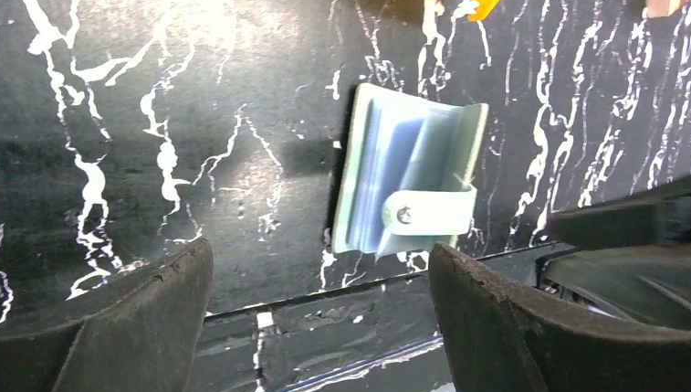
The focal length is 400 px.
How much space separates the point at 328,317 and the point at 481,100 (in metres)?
0.20

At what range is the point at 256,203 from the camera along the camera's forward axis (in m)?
0.22

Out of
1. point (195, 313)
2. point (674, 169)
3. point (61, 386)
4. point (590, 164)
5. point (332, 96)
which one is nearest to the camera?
point (61, 386)

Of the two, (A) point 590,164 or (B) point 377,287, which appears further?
(A) point 590,164

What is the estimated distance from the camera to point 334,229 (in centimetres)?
25.1

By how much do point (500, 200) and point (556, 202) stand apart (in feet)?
0.30

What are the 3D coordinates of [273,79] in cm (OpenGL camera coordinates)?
(-3.8, 6.1, -20.8)

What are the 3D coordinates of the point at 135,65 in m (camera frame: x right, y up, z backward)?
(-0.094, 0.058, -0.171)

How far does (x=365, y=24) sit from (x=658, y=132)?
44.4 cm

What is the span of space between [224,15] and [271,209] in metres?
0.10

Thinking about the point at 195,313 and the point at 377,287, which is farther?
the point at 377,287

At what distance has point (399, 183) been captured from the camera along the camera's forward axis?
10.11 inches

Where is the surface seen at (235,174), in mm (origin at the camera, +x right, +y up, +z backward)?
(-59, 11, -208)

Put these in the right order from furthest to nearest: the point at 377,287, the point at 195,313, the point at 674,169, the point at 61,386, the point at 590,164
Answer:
the point at 674,169 > the point at 590,164 > the point at 377,287 > the point at 195,313 > the point at 61,386

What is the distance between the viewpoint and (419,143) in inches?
10.22

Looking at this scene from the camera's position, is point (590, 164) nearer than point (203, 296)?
No

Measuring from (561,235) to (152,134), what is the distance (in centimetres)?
23.3

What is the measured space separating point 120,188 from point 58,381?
0.445ft

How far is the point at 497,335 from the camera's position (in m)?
0.09

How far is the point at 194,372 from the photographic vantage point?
0.737 ft

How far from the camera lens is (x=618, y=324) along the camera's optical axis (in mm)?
76

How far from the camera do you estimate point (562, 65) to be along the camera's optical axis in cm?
34.7

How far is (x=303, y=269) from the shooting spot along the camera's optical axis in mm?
248
